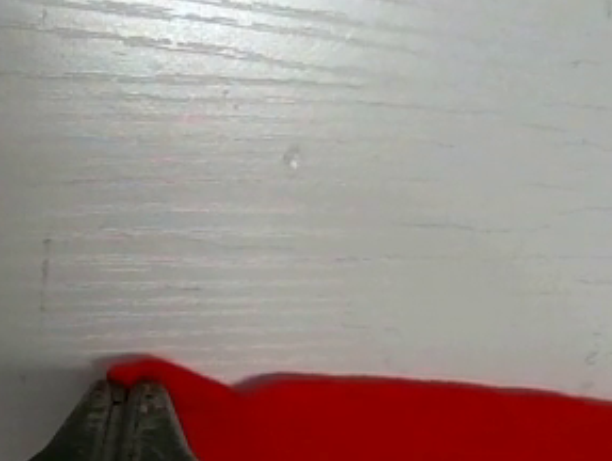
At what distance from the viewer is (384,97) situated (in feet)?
0.51

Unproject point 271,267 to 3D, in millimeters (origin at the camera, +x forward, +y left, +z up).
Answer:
(153, 6, -7)

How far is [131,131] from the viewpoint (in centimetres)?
13.8

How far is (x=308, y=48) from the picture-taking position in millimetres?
147

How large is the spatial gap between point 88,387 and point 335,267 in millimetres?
50

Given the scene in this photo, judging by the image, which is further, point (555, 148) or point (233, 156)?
point (555, 148)

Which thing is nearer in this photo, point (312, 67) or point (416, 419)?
point (312, 67)

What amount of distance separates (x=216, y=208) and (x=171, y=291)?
1.7 centimetres

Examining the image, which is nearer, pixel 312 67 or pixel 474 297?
pixel 312 67

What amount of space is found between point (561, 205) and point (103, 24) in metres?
0.09

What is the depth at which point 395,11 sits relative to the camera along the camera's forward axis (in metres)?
0.15

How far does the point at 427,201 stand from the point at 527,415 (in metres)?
0.05

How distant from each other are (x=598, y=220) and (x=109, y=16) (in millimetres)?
103

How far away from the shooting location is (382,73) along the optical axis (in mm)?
153

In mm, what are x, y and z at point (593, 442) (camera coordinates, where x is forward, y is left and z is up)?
(187, -61, -46)

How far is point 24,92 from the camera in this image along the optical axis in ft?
0.43

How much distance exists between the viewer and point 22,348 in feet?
0.45

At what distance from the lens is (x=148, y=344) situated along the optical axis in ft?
0.48

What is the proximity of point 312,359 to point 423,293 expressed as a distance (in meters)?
0.03

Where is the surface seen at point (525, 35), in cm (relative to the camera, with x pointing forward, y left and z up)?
(16.2, -3.8, 3.4)

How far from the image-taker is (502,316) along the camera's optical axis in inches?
6.83
